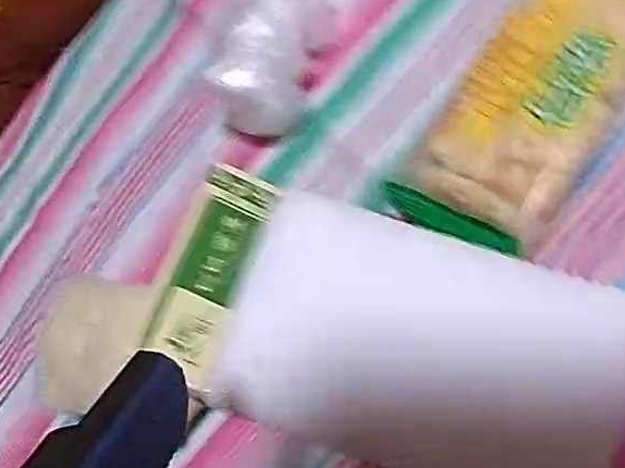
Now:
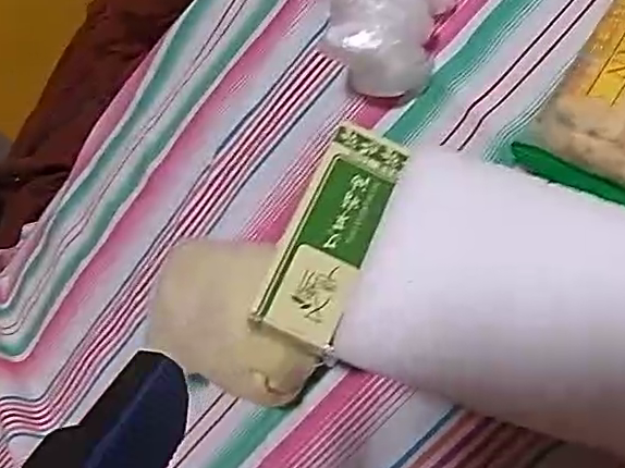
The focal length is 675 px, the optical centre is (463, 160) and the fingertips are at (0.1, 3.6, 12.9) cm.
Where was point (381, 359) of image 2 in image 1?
[256, 403]
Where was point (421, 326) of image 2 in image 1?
[296, 369]
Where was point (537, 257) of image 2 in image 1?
[401, 302]
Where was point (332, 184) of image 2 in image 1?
[206, 225]
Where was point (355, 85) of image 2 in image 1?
[234, 123]
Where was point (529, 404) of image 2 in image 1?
[404, 447]
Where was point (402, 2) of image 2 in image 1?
[279, 40]
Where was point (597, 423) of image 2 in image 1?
[472, 466]
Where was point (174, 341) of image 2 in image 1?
[64, 384]
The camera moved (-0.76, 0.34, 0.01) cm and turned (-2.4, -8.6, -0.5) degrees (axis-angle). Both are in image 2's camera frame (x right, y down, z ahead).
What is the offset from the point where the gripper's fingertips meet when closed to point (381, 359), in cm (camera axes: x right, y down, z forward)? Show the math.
In image 1: (256, 403)
Lens distortion: too large to triangulate
Estimated depth ≈ 15.4 cm
Right of the camera ≈ -1.9 cm
Down from the camera ≈ 4.7 cm
From the fingertips = (right, down, depth) - fingertips = (-1.9, 4.7, 15.4) - (0.1, 3.6, 12.9) = (-2.0, 1.1, 2.5) cm
Between the fingers? no
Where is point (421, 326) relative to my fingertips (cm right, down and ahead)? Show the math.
In image 1: (296, 369)
Lens distortion: too large to triangulate
Estimated depth ≈ 15.2 cm
Right of the camera = (x - centre x) × depth / focal length = (421 - 463) × 15.2 / 675 = -0.9 cm
Down from the camera = (y - centre y) × depth / focal length = (326 - 160) × 15.2 / 675 = 3.7 cm
From the fingertips = (right, down, depth) - fingertips = (-0.9, 3.7, 15.2) - (0.1, 3.6, 12.9) = (-1.0, 0.1, 2.3) cm
Between the fingers? no
